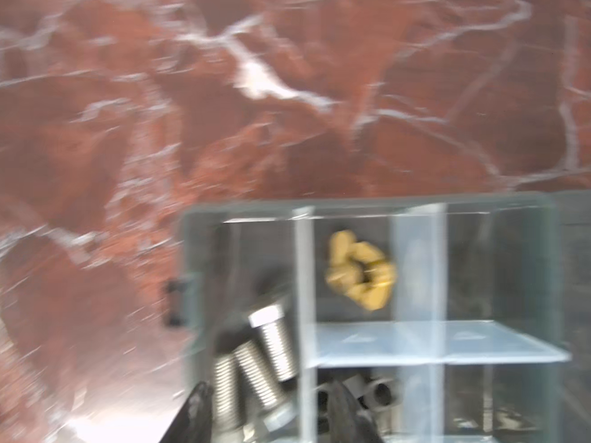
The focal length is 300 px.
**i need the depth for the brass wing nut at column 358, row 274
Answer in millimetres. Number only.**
196

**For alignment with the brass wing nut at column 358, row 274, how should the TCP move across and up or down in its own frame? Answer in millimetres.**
right: 57, then down: 28

